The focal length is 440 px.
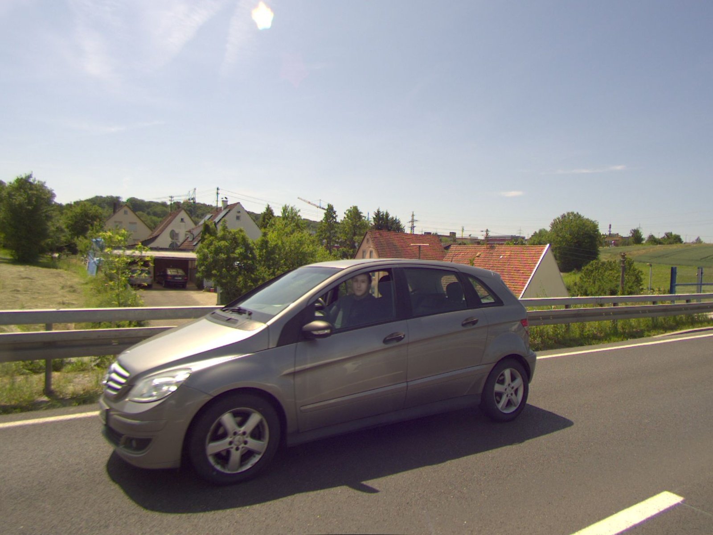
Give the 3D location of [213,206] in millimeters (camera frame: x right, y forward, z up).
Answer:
(-17281, 53303, 7119)

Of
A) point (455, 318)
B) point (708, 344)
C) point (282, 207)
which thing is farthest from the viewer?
point (282, 207)

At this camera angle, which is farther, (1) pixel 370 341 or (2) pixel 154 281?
(2) pixel 154 281

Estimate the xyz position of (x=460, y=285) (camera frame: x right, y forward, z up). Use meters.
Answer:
(1.15, 4.82, -0.19)

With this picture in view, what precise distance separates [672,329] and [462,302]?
970 centimetres

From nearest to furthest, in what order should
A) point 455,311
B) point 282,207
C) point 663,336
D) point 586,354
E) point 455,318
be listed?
1. point 455,318
2. point 455,311
3. point 586,354
4. point 663,336
5. point 282,207

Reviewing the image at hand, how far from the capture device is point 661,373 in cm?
642

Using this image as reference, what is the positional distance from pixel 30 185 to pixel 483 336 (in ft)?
167

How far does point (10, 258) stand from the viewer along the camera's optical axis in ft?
134

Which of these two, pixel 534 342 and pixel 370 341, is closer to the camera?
pixel 370 341

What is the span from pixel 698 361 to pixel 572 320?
13.9 feet

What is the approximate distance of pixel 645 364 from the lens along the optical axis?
282 inches

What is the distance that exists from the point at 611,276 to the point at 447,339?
66.6m

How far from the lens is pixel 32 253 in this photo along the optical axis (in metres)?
42.8

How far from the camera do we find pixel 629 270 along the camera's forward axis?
68.9 meters

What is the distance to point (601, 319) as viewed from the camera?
1102 centimetres

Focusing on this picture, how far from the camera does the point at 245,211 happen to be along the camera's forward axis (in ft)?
157

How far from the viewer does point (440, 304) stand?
189 inches

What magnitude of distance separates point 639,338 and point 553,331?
269 inches

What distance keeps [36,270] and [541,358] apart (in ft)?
129

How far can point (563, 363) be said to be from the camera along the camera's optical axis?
4.95 meters

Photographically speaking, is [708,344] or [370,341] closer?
[370,341]

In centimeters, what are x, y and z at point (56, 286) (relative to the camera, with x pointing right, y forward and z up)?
(-1691, 2490, -106)
